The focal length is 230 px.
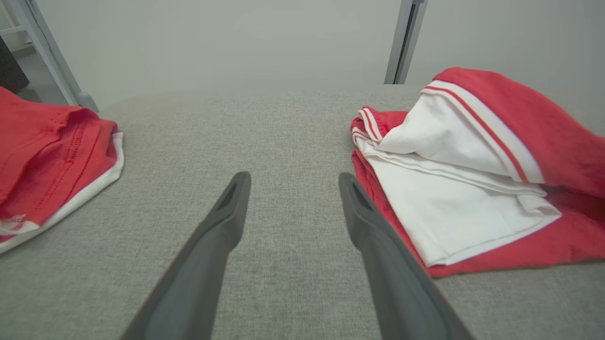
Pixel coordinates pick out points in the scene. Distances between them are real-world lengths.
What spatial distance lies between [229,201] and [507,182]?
0.198 m

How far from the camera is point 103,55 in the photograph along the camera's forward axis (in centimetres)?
66.2

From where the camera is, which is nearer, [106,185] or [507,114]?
[507,114]

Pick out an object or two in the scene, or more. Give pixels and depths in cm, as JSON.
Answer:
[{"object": "garment", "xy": [472, 175], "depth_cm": 17.5}]

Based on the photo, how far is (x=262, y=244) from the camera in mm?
162

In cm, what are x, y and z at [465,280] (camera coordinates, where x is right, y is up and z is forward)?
(10.2, -7.3, 14.2)

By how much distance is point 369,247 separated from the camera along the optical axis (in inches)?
2.92

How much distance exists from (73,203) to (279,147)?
184mm

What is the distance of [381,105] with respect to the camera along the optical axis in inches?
12.49

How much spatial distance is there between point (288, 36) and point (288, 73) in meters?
0.101

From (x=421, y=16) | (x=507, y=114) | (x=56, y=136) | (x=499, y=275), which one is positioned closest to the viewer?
(x=499, y=275)

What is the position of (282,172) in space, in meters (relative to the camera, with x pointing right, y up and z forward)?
(-0.018, -0.008, 0.215)

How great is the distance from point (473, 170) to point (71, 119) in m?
0.350

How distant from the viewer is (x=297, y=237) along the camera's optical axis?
0.542ft

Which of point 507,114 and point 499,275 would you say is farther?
point 507,114

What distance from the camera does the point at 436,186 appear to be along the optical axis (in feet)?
0.567

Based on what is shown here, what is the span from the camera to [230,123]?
29.2 centimetres

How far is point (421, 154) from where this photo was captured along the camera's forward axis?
18.6cm
